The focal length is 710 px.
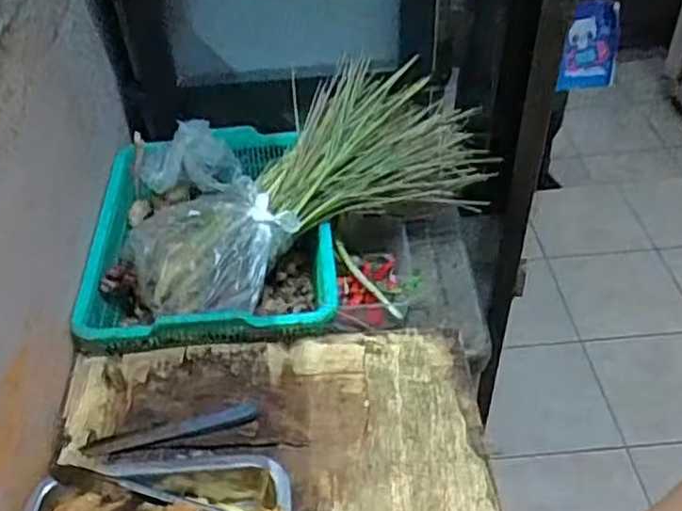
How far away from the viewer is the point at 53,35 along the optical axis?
837mm

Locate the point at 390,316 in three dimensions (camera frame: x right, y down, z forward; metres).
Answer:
(0.060, 0.077, 0.887)

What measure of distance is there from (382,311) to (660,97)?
2.05 meters

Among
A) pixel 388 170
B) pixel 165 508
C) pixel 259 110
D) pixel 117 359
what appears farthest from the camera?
pixel 259 110

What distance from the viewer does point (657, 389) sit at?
159.5cm

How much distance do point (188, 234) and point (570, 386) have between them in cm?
116.3

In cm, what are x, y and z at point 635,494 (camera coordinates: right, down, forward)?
(60.2, 49.2, 147.4)

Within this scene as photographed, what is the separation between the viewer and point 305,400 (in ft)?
2.47

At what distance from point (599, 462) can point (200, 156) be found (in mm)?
1066

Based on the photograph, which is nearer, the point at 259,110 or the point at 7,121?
the point at 7,121

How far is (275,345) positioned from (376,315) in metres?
0.15

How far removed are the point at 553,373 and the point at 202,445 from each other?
1178 mm

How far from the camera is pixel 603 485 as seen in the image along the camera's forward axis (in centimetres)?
148.2

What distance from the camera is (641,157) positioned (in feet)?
7.70

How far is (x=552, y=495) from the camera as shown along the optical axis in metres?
1.48

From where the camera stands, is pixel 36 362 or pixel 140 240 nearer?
pixel 36 362

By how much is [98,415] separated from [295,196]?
34.4 centimetres

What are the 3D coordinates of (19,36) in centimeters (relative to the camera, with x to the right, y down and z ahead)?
(-33.0, -22.5, 72.4)

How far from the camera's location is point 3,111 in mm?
665

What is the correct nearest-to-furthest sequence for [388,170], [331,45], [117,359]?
[117,359] < [388,170] < [331,45]

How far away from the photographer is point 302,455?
70.0 centimetres

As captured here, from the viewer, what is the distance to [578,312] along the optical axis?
172.4cm

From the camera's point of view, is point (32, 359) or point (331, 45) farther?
point (331, 45)
